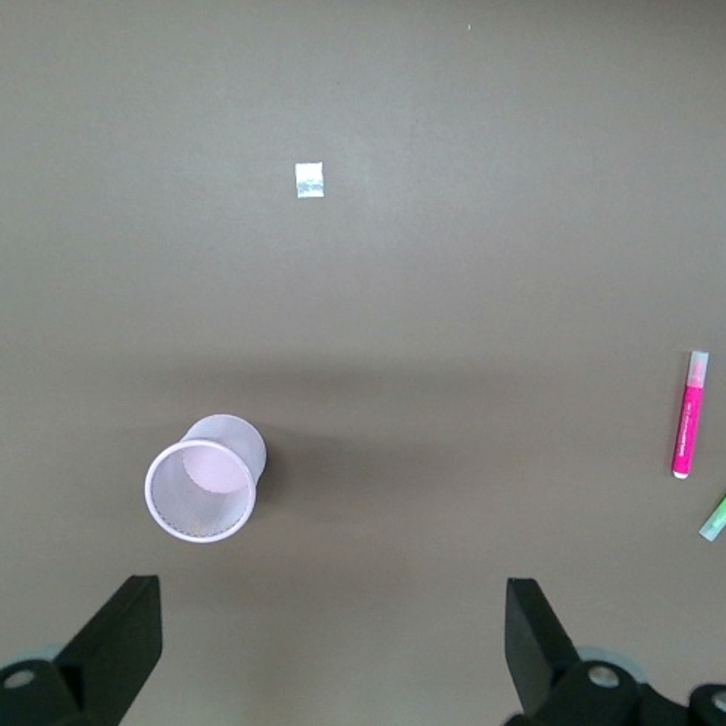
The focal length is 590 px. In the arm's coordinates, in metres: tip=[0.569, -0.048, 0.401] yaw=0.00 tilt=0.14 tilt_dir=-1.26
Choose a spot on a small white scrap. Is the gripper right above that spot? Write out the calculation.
Small white scrap: at (309, 173)
Spot straight below the gripper: (342, 341)
Gap right in the image ≈ -0.026 m
Gap up in the image ≈ 0.155 m
Image right, in the arm's axes = (cos(yaw), sin(yaw)) = (cos(0.00), sin(0.00)) = (1.000, 0.000)
Image up, in the arm's axes = (-sin(yaw), cos(yaw)) = (0.000, 1.000)
Move = gap right × image right + gap up × image up = -0.026 × (1.000, 0.000) + 0.155 × (0.000, 1.000) = (-0.026, 0.155) m
Target = tip + move = (0.569, -0.048) + (-0.026, 0.155) = (0.543, 0.107) m
Length of the move = √((-0.026)² + 0.155²) = 0.157 m
Lined up (within 0.02 m)? 0.157 ≥ 0.02, so no
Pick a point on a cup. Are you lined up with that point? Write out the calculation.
Cup: at (201, 483)
Spot straight below the gripper: (342, 341)
Gap right in the image ≈ -0.143 m
Gap up in the image ≈ -0.137 m
Image right, in the arm's axes = (cos(yaw), sin(yaw)) = (cos(0.00), sin(0.00)) = (1.000, 0.000)
Image up, in the arm's axes = (-sin(yaw), cos(yaw)) = (0.000, 1.000)
Move = gap right × image right + gap up × image up = -0.143 × (1.000, 0.000) + (-0.137) × (0.000, 1.000) = (-0.143, -0.137) m
Target = tip + move = (0.569, -0.048) + (-0.143, -0.137) = (0.426, -0.185) m
Length of the move = √((-0.143)² + (-0.137)²) = 0.198 m
Lined up (within 0.02 m)? 0.198 ≥ 0.02, so no
